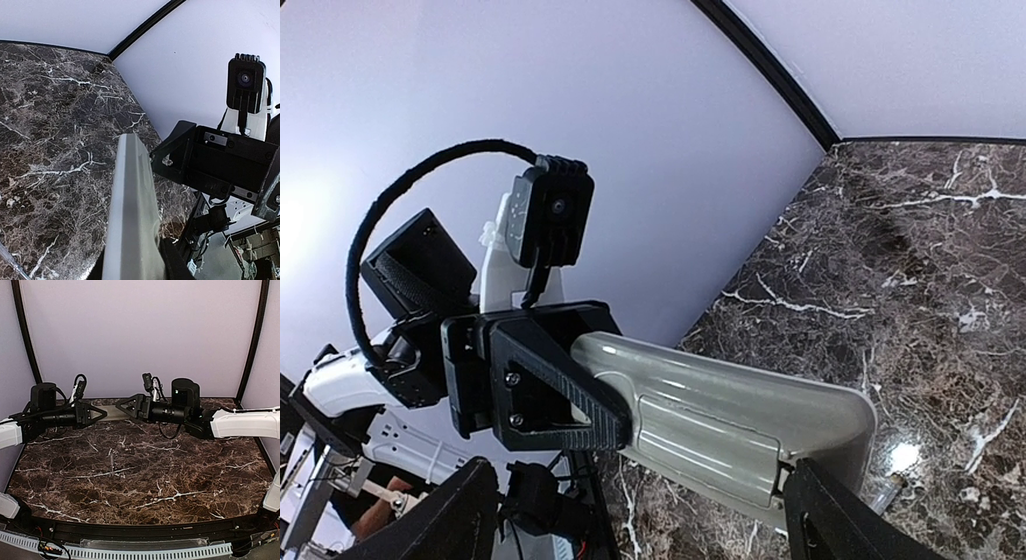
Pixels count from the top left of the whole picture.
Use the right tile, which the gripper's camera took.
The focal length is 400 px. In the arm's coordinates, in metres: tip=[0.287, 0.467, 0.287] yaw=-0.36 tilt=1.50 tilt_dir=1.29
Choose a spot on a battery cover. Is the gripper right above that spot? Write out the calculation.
Battery cover: at (705, 438)
Going straight down, the gripper lands at: (735, 522)
Error right in the image ≈ 0.007 m, ignoring height (the point only appears left of the landing spot because of the viewpoint)
Error up in the image ≈ 0.022 m
Image right, in the arm's axes = (cos(yaw), sin(yaw)) = (cos(-0.36), sin(-0.36)) = (0.936, -0.352)
Image up, in the arm's axes = (-sin(yaw), cos(yaw)) = (0.352, 0.936)
Move = error right × image right + error up × image up = 0.007 × (0.936, -0.352) + 0.022 × (0.352, 0.936) = (0.014, 0.018) m
Target = tip + move = (0.287, 0.467) + (0.014, 0.018) = (0.301, 0.485) m
Length of the move = √(0.014² + 0.018²) = 0.023 m
Lined up (within 0.02 m)? 0.023 ≥ 0.02, so no
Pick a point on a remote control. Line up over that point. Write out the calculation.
Remote control: at (747, 403)
Going straight down, the gripper lands at: (735, 522)
Error right in the image ≈ 0.026 m
Error up in the image ≈ 0.023 m
Image right, in the arm's axes = (cos(yaw), sin(yaw)) = (cos(-0.36), sin(-0.36)) = (0.936, -0.352)
Image up, in the arm's axes = (-sin(yaw), cos(yaw)) = (0.352, 0.936)
Move = error right × image right + error up × image up = 0.026 × (0.936, -0.352) + 0.023 × (0.352, 0.936) = (0.032, 0.012) m
Target = tip + move = (0.287, 0.467) + (0.032, 0.012) = (0.319, 0.479) m
Length of the move = √(0.032² + 0.012²) = 0.034 m
Lined up to begin with (within 0.02 m)? 0.034 ≥ 0.02, so no
